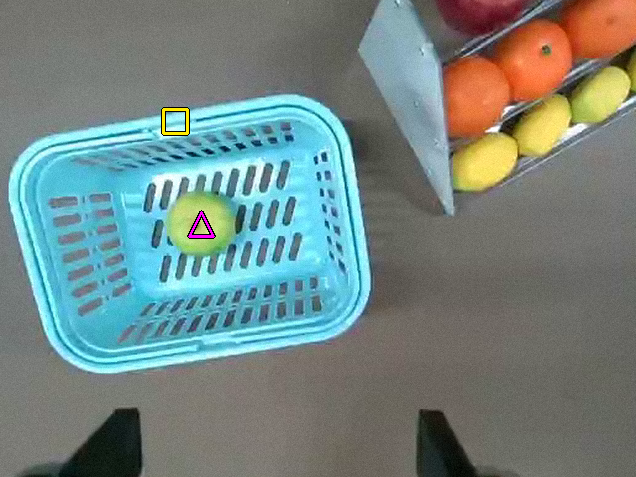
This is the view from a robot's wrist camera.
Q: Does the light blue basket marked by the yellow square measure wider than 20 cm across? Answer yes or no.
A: yes
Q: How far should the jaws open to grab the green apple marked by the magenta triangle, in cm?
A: 8.2 cm
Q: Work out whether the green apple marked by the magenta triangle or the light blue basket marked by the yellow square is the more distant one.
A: the green apple
